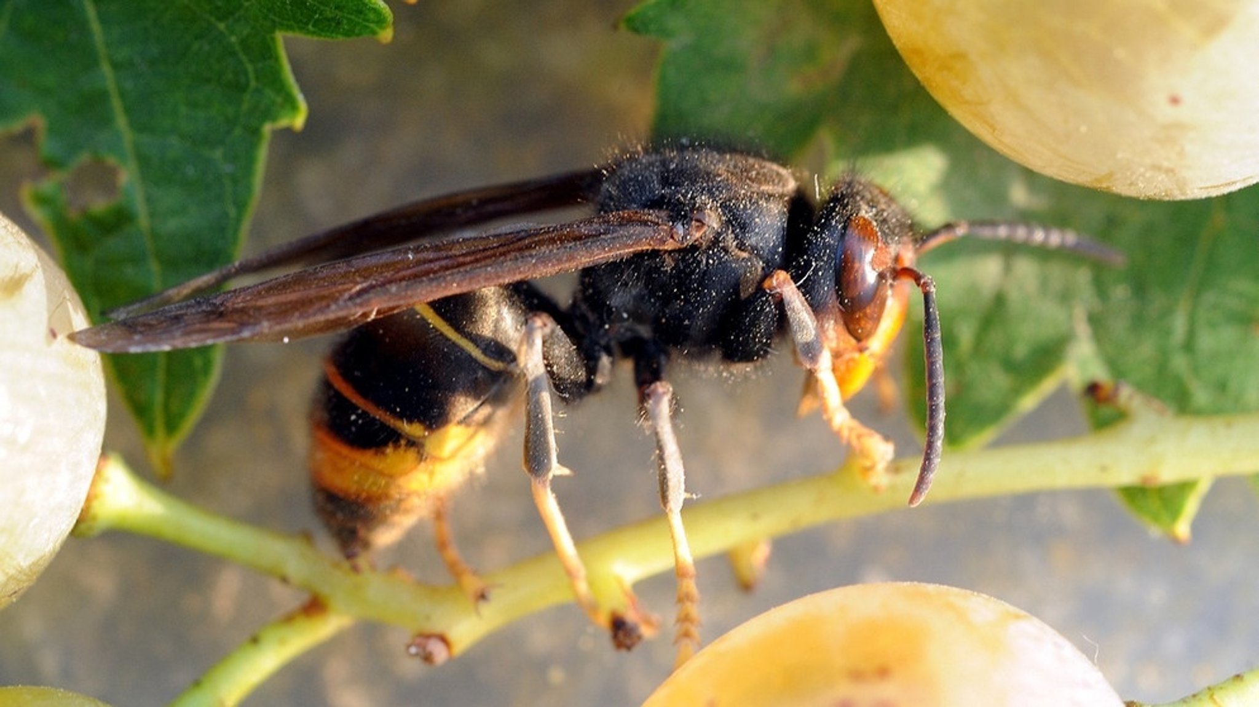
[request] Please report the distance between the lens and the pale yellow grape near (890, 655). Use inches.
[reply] Estimated at 2.6 in.
